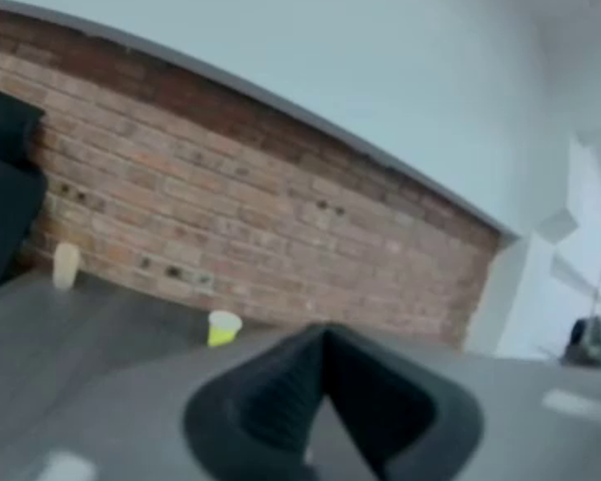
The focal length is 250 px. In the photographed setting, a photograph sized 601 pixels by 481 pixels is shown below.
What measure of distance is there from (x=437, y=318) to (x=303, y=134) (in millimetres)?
1018

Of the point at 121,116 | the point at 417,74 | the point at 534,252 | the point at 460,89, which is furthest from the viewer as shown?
the point at 534,252

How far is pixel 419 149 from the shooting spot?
0.721 m

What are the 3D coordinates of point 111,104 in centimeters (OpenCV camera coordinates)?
(-54.8, -36.2, 55.4)

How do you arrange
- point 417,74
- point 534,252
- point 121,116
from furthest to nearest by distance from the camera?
point 534,252, point 417,74, point 121,116

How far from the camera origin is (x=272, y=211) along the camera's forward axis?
75.3cm

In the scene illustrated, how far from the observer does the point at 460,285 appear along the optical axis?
1.096 m

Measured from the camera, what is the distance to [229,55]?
19.99 inches

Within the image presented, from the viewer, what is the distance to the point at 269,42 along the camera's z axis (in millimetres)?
527

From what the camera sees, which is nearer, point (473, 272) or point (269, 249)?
point (269, 249)

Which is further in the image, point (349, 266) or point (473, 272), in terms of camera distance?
point (473, 272)

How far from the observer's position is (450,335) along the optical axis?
1.142m

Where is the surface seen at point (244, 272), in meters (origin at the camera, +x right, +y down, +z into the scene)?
(-0.170, 0.099, 0.762)

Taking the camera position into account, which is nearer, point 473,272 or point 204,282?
point 204,282

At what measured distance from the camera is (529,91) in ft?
3.016

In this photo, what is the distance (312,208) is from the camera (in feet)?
2.591

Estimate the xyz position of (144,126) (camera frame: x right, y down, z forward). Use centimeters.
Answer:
(-44.7, -30.6, 59.7)

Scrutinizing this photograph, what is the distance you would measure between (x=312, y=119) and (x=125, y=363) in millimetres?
718

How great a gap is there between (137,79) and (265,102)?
0.387m

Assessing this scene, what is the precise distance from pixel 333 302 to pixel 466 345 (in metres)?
0.924

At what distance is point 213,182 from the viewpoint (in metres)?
0.686

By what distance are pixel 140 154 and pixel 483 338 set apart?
1681mm

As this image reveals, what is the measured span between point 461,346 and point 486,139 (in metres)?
1.096
